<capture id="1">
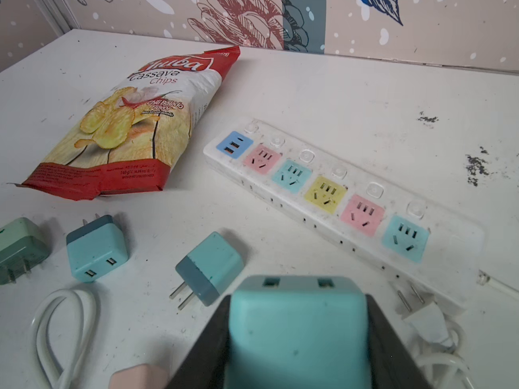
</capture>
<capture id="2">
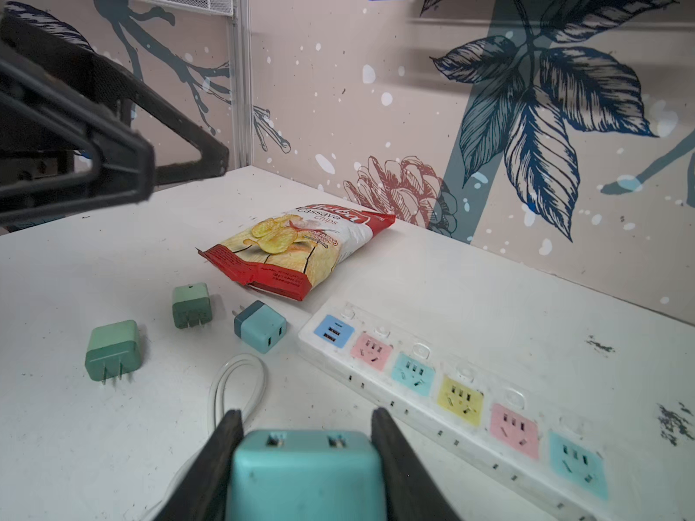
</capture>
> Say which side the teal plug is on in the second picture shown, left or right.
left
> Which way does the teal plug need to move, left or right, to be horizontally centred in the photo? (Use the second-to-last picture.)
right
